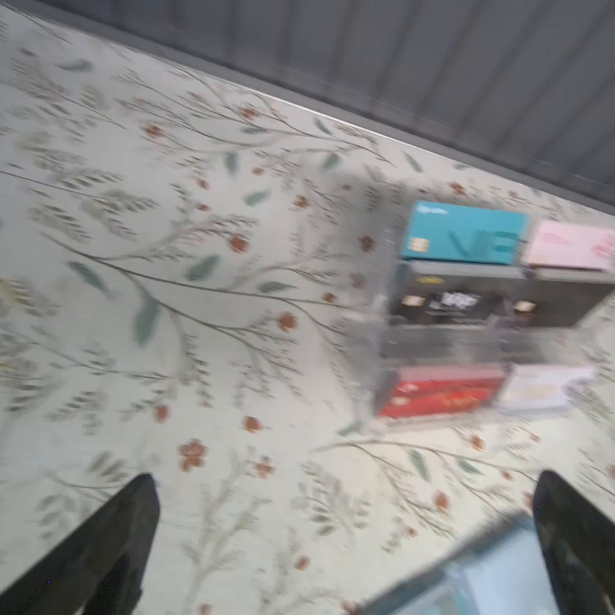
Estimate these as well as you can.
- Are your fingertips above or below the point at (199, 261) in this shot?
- Below.
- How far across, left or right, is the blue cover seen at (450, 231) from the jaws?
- 7.0 cm to the right.
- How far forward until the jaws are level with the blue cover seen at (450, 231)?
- 16.4 cm.
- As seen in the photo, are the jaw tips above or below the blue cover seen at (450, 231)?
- Below.
